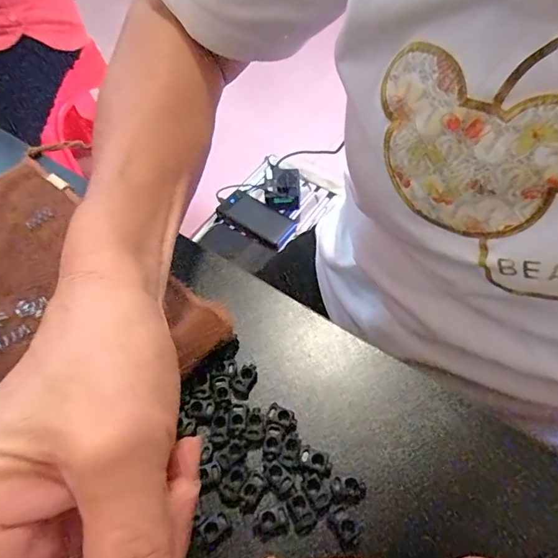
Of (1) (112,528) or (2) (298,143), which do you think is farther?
(2) (298,143)

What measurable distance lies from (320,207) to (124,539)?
0.81 metres

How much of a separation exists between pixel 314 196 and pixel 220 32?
0.66 metres

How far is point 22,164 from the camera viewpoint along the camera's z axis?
328 mm

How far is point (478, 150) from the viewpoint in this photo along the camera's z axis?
0.18 meters

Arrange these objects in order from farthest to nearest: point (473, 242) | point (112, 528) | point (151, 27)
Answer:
point (151, 27), point (473, 242), point (112, 528)

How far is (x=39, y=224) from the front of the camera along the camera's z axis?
295mm

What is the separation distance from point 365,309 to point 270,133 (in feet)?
2.34

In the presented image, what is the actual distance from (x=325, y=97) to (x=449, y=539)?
92.5 centimetres

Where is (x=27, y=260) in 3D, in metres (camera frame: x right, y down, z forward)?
(-0.168, -0.014, 0.283)

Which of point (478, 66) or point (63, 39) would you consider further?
point (63, 39)

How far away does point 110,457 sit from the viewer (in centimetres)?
11.6

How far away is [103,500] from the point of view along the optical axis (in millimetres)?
116

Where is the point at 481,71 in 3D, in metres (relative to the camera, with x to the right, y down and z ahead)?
(0.083, -0.085, 0.169)

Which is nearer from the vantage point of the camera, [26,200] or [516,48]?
[516,48]

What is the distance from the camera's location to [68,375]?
12.6 cm

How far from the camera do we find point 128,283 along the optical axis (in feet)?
0.52

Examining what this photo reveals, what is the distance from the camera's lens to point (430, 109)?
0.614 ft

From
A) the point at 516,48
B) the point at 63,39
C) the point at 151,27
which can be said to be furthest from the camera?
the point at 63,39

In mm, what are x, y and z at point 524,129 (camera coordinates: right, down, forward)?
(100, -61, 170)

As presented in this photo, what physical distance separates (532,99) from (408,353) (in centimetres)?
20.0

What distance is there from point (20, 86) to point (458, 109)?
3.278 feet

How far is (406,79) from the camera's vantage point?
190 mm
